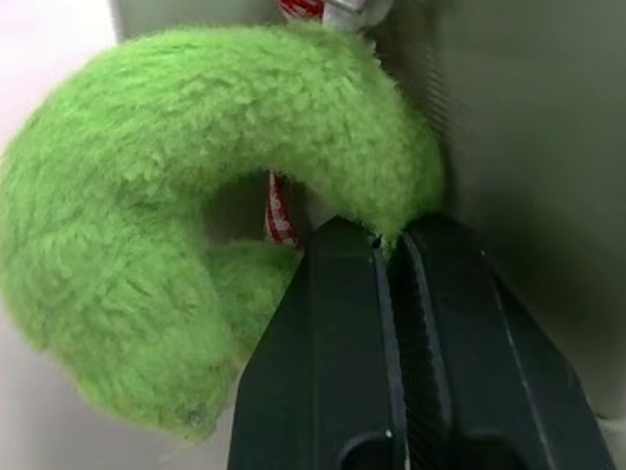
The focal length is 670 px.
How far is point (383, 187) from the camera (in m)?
0.08
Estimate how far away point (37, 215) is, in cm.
7.7
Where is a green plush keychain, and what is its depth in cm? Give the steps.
Pixel: (153, 313)
Endpoints: (44, 350), (358, 37)
Size in the image = sqrt((358 - 44)^2 + (350 - 37)^2) = 443 px
Actual size: about 5.5 cm
Distance = focal length * actual size / size in the image = 670 * 5.5 / 443 = 8.3 cm
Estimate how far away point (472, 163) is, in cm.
8.6
